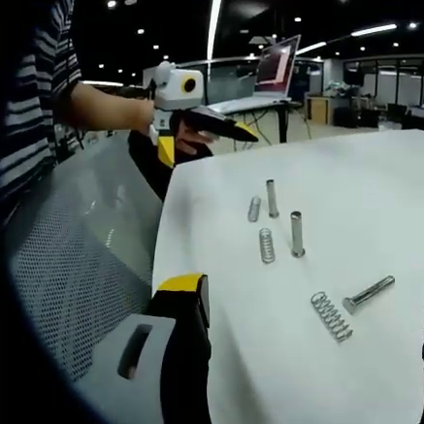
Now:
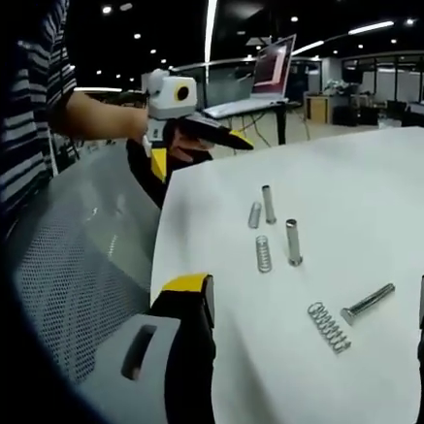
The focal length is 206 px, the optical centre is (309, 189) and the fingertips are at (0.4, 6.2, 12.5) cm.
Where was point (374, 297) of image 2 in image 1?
[375, 288]
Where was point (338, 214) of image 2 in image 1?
[339, 210]
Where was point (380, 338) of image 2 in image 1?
[381, 327]
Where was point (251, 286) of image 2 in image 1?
[254, 276]
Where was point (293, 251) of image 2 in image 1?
[296, 243]
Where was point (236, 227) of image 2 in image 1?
[238, 220]
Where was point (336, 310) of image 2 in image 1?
[338, 300]
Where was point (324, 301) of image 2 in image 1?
[327, 291]
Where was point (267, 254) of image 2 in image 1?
[270, 246]
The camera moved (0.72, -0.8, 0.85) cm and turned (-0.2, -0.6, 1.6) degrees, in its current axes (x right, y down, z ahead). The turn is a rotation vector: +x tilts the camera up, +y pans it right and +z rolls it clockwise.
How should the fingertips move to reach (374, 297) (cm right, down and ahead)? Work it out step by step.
Match in image 1: (375, 288)
Lens distortion: too large to triangulate
Estimated depth: about 17.3 cm
Right of the camera: about 6.3 cm
Down from the camera: about 10.4 cm
From the fingertips = (right, down, depth) - fingertips = (6.3, 10.4, 17.3) - (0.4, 6.2, 12.5) = (5.9, 4.2, 4.8) cm
Is that point where the fingertips would close? no
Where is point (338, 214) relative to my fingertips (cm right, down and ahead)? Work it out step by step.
Match in image 1: (339, 210)
Lens distortion: small
Without the rotation = (339, 210) rotated by (0.2, 0.6, -1.6) degrees = (342, 208)
Disparity in y = 208 - 214 = -6 px, too small to triangulate
Estimated depth: about 31.7 cm
Right of the camera = (x - centre x) * depth / focal length = (338 - 309) * 31.7 / 206 = 4.5 cm
Down from the camera = (y - centre y) * depth / focal length = (214 - 189) * 31.7 / 206 = 3.8 cm
From the fingertips = (right, down, depth) - fingertips = (4.5, 3.8, 31.7) - (0.4, 6.2, 12.5) = (4.1, -2.4, 19.2) cm
Is that point where the fingertips would close? no
